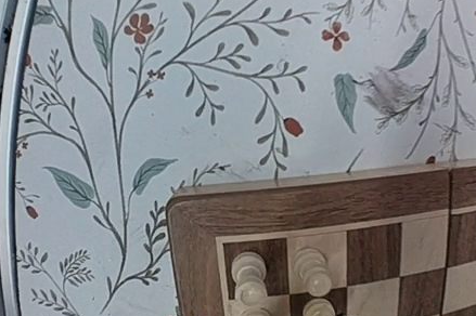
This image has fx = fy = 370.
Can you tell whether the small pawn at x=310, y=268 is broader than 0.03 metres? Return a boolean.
False

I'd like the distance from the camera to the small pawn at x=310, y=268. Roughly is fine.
0.16 metres

